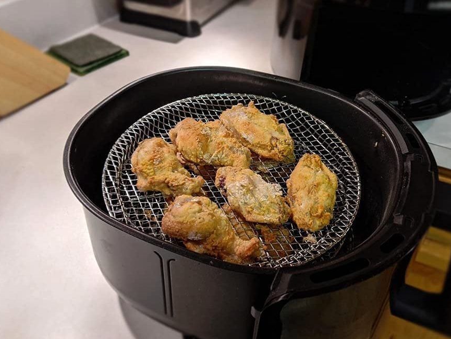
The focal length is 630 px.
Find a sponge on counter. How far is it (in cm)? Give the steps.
Location: (87, 54)
Edges: (48, 54), (128, 51)
Apparent size = sqrt((128 - 48)**2 + (54 - 51)**2) = 80 px
Actual size ~ 11.0 cm
Depth = focal length * actual size / apparent size = 630 * 11.0 / 80 = 86.6 cm
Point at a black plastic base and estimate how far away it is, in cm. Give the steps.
Location: (161, 22)
Edges: (120, 14), (200, 31)
Apparent size = sqrt((200 - 120)**2 + (31 - 14)**2) = 82 px
Actual size ~ 12.5 cm
Depth = focal length * actual size / apparent size = 630 * 12.5 / 82 = 96.0 cm
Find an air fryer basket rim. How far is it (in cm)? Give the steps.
Location: (240, 267)
Edges: (65, 147), (428, 220)
Apparent size = sqrt((428 - 65)**2 + (220 - 147)**2) = 370 px
Actual size ~ 27.0 cm
Depth = focal length * actual size / apparent size = 630 * 27.0 / 370 = 46.0 cm
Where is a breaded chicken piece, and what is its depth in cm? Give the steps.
Location: (207, 230)
Edges: (168, 207), (256, 256)
Apparent size = sqrt((256 - 168)**2 + (256 - 207)**2) = 101 px
Actual size ~ 8.1 cm
Depth = focal length * actual size / apparent size = 630 * 8.1 / 101 = 50.5 cm
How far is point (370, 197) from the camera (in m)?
0.576
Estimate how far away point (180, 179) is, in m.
0.551
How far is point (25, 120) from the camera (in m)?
0.750
